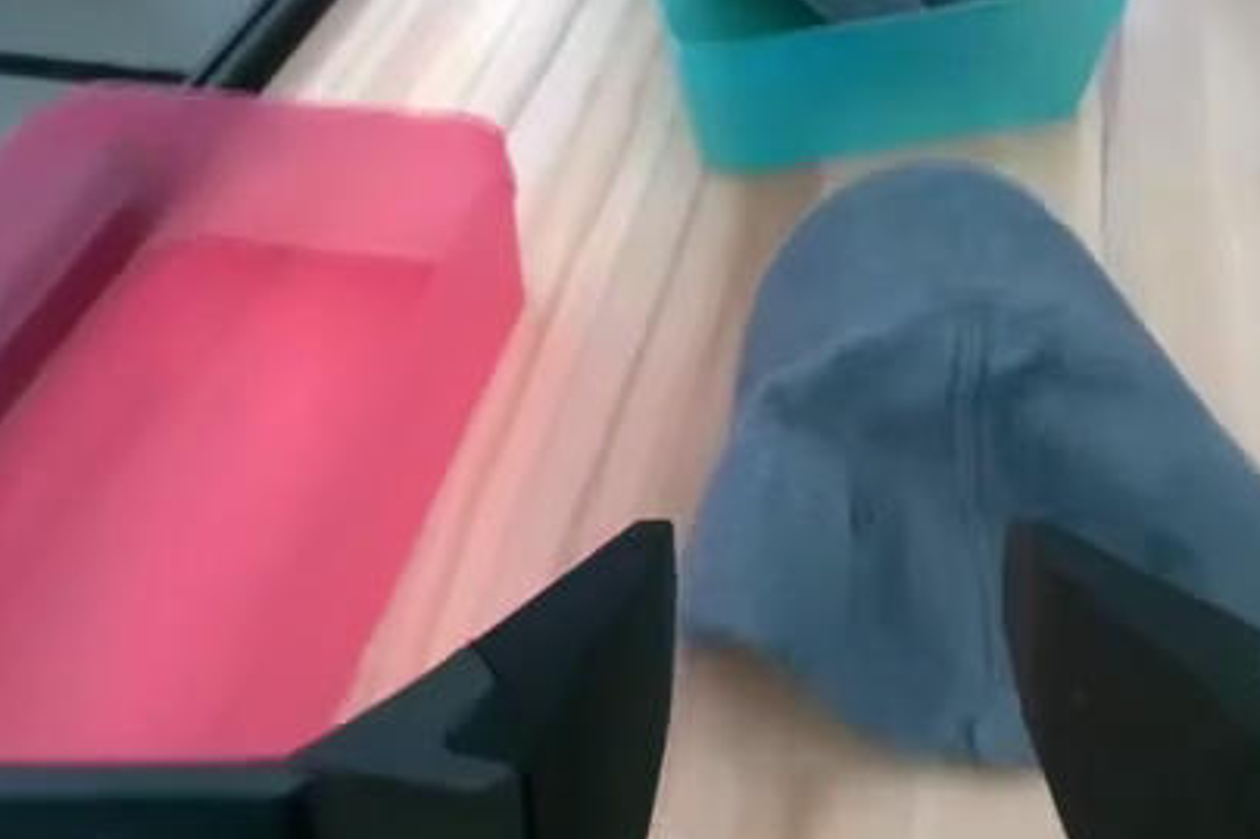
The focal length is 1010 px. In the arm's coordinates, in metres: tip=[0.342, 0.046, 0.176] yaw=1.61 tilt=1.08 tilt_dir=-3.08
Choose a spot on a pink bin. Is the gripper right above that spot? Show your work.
Pink bin: pixel (120, 450)
Where the gripper would land: below the picture
Offset right in the picture ≈ -0.246 m
Offset up in the picture ≈ 0.165 m
Picture right, in the arm's axes = (cos(yaw), sin(yaw)) = (cos(1.61), sin(1.61)) = (-0.039, 0.999)
Picture up, in the arm's axes = (-sin(yaw), cos(yaw)) = (-0.999, -0.039)
Move = offset right × picture right + offset up × picture up = -0.246 × (-0.039, 0.999) + 0.165 × (-0.999, -0.039) = (-0.155, -0.252) m
Goal = tip + move = (0.342, 0.046) + (-0.155, -0.252) = (0.187, -0.206) m
Distance to move = √((-0.155)² + (-0.252)²) = 0.296 m
Lined up (within 0.02 m)? 0.296 ≥ 0.02, so no
